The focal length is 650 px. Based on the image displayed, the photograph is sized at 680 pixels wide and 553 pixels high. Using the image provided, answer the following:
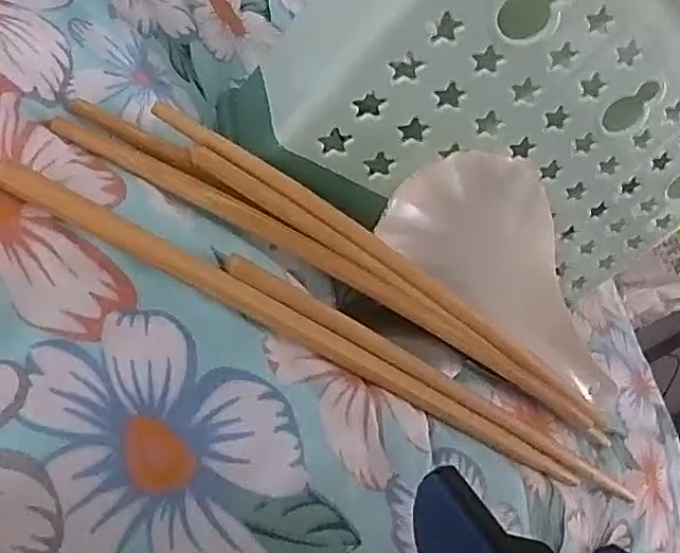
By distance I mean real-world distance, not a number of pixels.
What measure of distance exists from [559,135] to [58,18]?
157 millimetres

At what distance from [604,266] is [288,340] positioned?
17.2cm

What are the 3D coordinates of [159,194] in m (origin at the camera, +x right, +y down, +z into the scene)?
(-0.045, -0.021, 0.160)

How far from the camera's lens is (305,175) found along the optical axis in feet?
0.65

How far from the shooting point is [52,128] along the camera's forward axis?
146mm

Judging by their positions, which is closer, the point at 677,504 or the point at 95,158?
the point at 95,158

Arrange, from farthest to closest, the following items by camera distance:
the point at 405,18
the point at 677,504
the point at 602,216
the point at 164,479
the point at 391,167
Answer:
the point at 677,504 → the point at 602,216 → the point at 391,167 → the point at 405,18 → the point at 164,479

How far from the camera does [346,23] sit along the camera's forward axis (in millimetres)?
174

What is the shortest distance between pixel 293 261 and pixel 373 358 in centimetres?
3.5

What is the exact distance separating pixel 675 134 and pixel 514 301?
0.09m

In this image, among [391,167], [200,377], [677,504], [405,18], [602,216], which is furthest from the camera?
[677,504]

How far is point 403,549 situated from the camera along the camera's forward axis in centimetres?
15.5

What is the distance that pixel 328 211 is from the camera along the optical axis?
18.6 cm

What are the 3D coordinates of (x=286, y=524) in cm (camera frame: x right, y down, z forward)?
(-1.0, 5.4, 13.5)

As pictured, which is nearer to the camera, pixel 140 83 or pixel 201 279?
pixel 201 279

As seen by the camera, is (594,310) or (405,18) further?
(594,310)

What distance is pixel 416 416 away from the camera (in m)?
0.19

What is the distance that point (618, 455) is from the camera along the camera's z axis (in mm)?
288

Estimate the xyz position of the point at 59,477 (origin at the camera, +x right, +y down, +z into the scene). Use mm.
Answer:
(-49, 36, 105)

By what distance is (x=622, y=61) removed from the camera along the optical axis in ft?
0.60

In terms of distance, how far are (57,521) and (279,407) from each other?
6.3 centimetres

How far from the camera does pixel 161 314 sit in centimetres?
14.2

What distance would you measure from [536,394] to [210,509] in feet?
0.51
